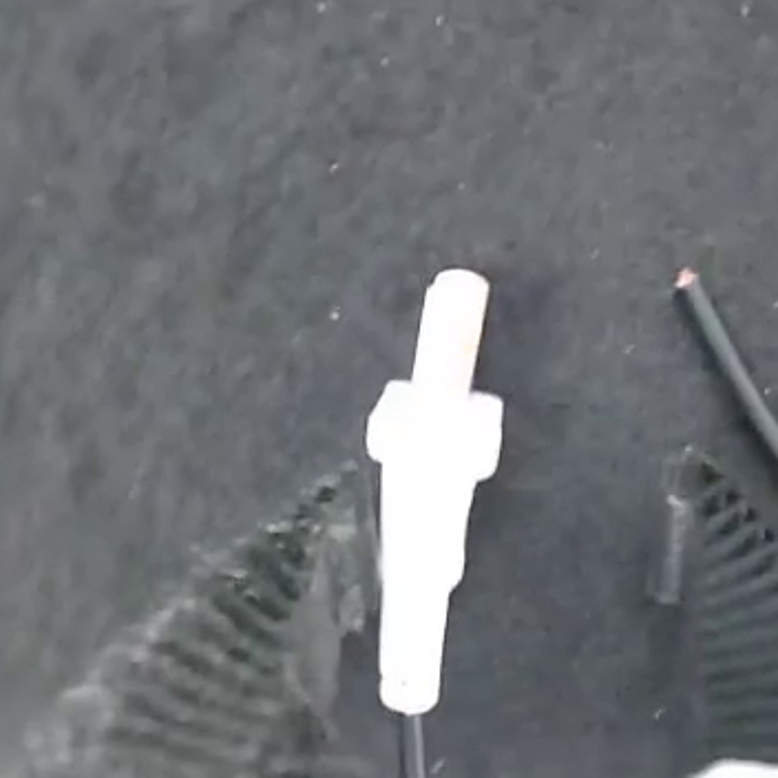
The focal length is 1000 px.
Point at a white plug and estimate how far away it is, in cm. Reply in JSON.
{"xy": [432, 480], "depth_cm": 11.5}
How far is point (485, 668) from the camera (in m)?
0.137
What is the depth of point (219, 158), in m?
0.119
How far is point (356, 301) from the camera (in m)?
0.125
